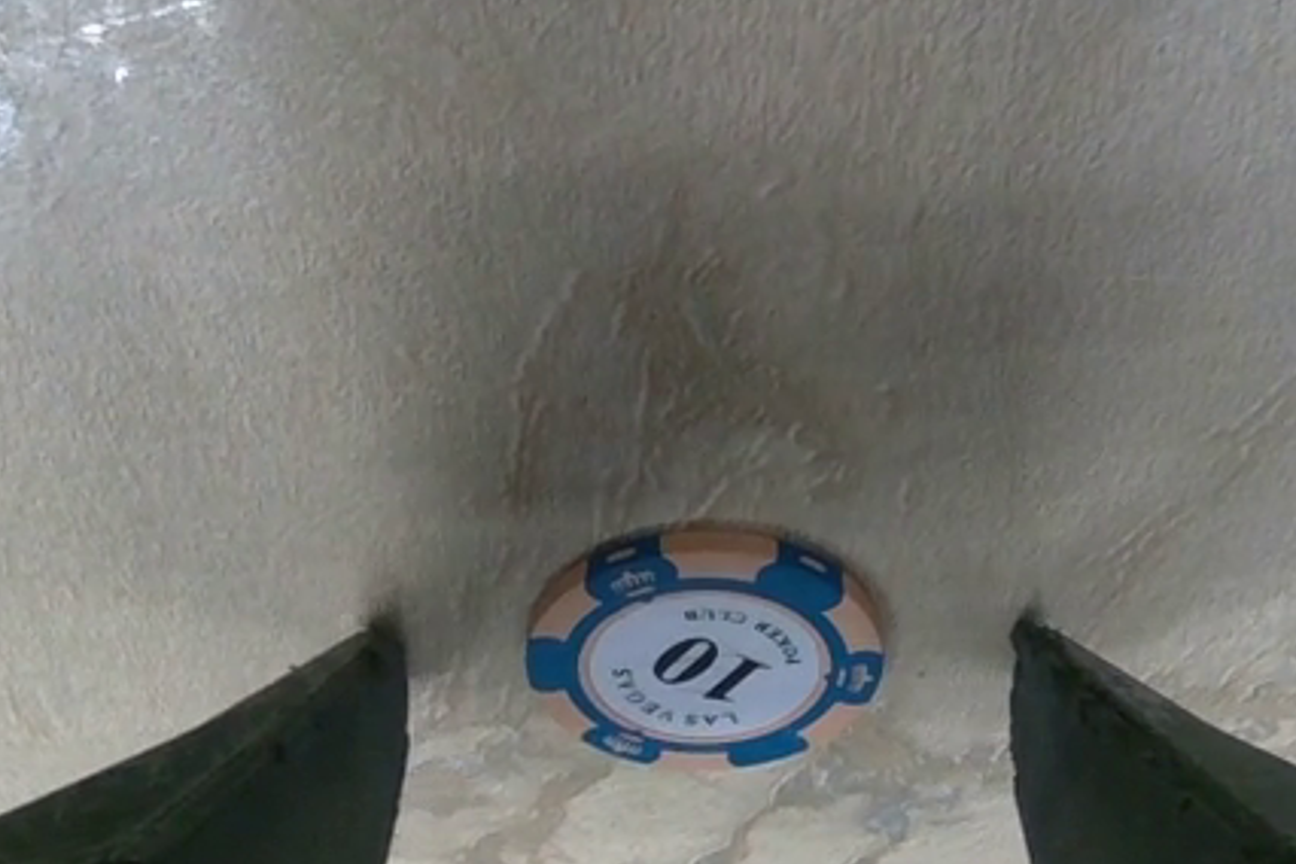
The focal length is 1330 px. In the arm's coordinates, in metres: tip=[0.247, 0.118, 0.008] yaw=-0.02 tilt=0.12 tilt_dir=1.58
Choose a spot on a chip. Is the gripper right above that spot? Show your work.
Chip: at (707, 661)
Spot straight below the gripper: (701, 671)
Error right in the image ≈ 0.000 m
Error up in the image ≈ 0.002 m
Image right, in the arm's axes = (cos(yaw), sin(yaw)) = (cos(-0.02), sin(-0.02)) = (1.000, -0.020)
Image up, in the arm's axes = (-sin(yaw), cos(yaw)) = (0.020, 1.000)
Move = error right × image right + error up × image up = 0.000 × (1.000, -0.020) + 0.002 × (0.020, 1.000) = (0.000, 0.002) m
New position = tip + move = (0.247, 0.118) + (0.000, 0.002) = (0.247, 0.120) m
Distance to move = √(0.000² + 0.002²) = 0.002 m
Lined up (within 0.02 m)? 0.002 < 0.02, so yes
